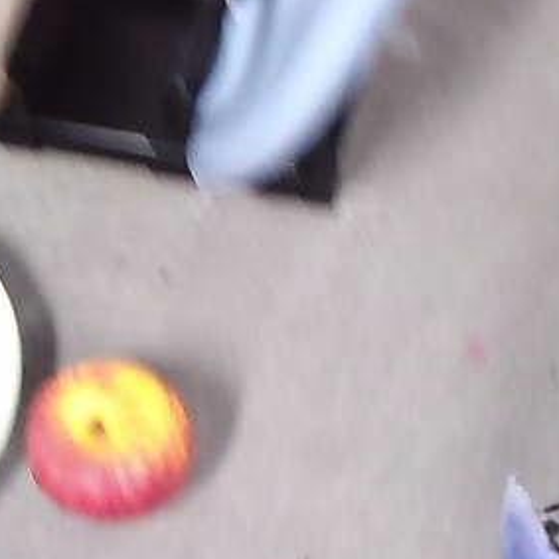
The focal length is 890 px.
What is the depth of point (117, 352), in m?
0.450
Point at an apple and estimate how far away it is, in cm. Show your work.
Location: (111, 439)
Opposite edges: (26, 439), (194, 439)
Size in the image = 194 − 26 = 168 px
Actual size ≈ 7.3 cm
Depth = focal length × actual size ÷ size in the image = 890 × 7.3 ÷ 168 = 38.7 cm
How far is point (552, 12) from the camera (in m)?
0.475
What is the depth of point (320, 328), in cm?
43.9
